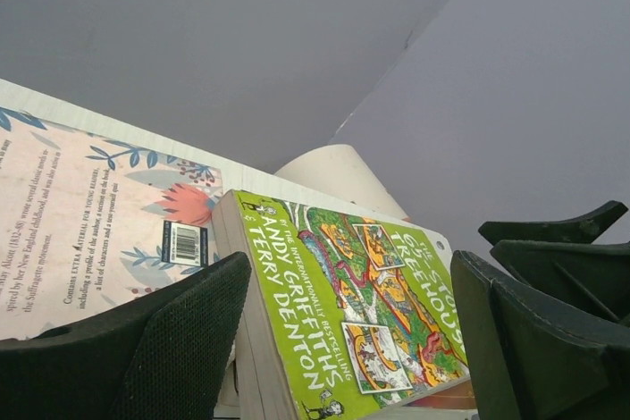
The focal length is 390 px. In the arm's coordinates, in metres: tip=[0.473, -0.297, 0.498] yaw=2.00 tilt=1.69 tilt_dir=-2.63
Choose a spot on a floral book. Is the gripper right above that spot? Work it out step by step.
Floral book: pixel (100, 205)
Going straight down, the gripper lands at: (278, 323)
Offset right in the picture ≈ -0.091 m
Offset up in the picture ≈ 0.043 m
Picture right, in the arm's axes = (cos(yaw), sin(yaw)) = (cos(2.00), sin(2.00)) = (-0.416, 0.909)
Picture up, in the arm's axes = (-sin(yaw), cos(yaw)) = (-0.909, -0.416)
Move = offset right × picture right + offset up × picture up = -0.091 × (-0.416, 0.909) + 0.043 × (-0.909, -0.416) = (-0.001, -0.101) m
Target = tip + move = (0.473, -0.297) + (-0.001, -0.101) = (0.472, -0.398) m
Length of the move = √((-0.001)² + (-0.101)²) = 0.101 m
Lined up (within 0.02 m)? 0.101 ≥ 0.02, so no
